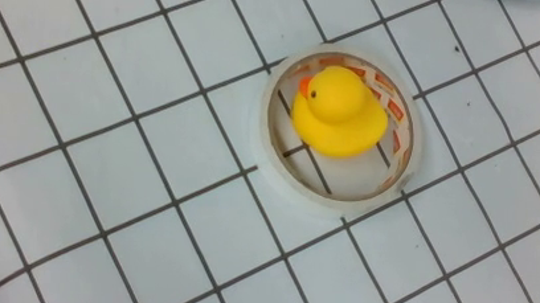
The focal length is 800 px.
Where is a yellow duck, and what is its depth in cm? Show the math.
Position in the image: (340, 119)
Endpoints: (309, 77), (362, 152)
Span in the image = √((362 - 309)² + (152 - 77)²) = 92 px
Real span ≈ 4.9 cm
Depth = focal length × real span / span in the image = 800 × 4.9 / 92 = 42.6 cm
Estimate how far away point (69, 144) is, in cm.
39.6
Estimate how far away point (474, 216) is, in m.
0.446
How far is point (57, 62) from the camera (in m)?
0.404
